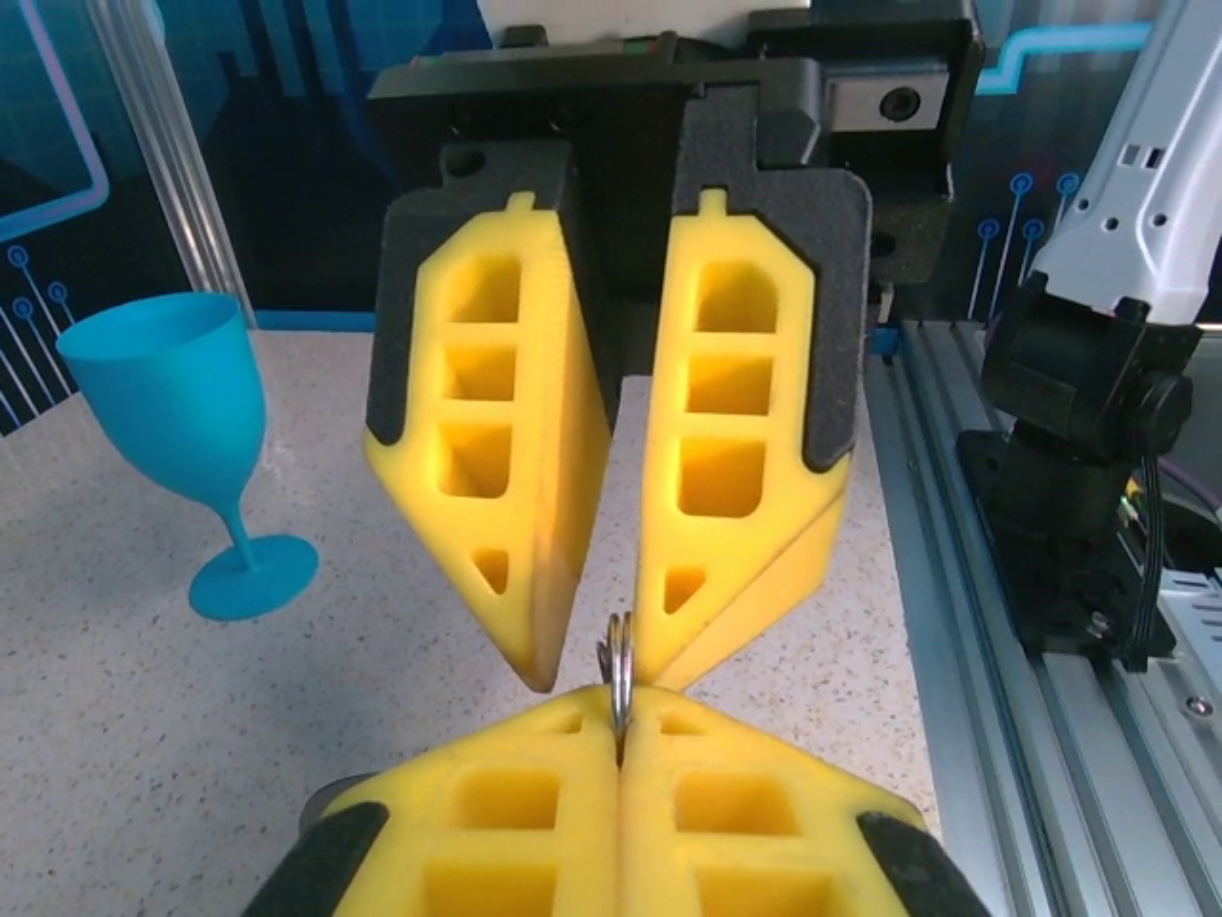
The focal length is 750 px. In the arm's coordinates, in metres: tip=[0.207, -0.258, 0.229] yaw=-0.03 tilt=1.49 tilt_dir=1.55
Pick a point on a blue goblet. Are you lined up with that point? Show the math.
Blue goblet: at (163, 367)
Going straight down, the gripper lands at: (621, 730)
Error right in the picture ≈ -0.212 m
Error up in the picture ≈ 0.240 m
Picture right, in the arm's axes = (cos(yaw), sin(yaw)) = (cos(-0.03), sin(-0.03)) = (1.000, -0.030)
Picture up, in the arm's axes = (-sin(yaw), cos(yaw)) = (0.030, 1.000)
Move = error right * picture right + error up * picture up = -0.212 * (1.000, -0.030) + 0.240 * (0.030, 1.000) = (-0.205, 0.246) m
Target = tip + move = (0.207, -0.258) + (-0.205, 0.246) = (0.002, -0.012) m
Distance to move = sqrt((-0.205)^2 + 0.246^2) = 0.320 m
Lined up (within 0.02 m)? 0.320 >= 0.02, so no
